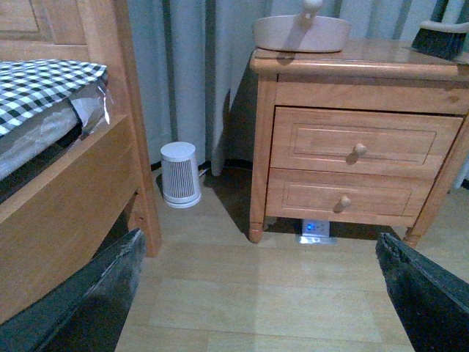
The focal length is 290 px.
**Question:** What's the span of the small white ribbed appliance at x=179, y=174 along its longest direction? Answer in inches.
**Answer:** 8.7 in

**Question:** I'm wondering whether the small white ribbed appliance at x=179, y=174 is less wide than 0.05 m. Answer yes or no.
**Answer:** no

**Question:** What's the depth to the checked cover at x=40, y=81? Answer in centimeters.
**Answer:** 40.7 cm

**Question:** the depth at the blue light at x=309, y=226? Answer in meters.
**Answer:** 0.878 m

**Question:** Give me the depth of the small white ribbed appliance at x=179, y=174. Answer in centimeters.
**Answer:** 91.9 cm

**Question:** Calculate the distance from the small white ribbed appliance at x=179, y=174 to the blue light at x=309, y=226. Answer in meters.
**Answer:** 0.428 m

